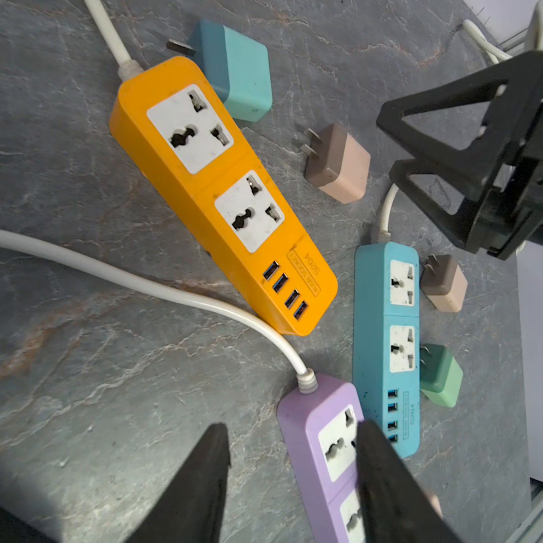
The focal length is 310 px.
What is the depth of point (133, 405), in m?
0.160
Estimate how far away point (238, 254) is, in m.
0.168
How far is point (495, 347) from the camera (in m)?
0.421
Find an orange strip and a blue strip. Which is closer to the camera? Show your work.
Orange strip: at (223, 188), depth ~ 16.5 cm
Blue strip: at (386, 338), depth ~ 23.6 cm
Comparison: 16.5 < 23.6
Closer to the camera: orange strip
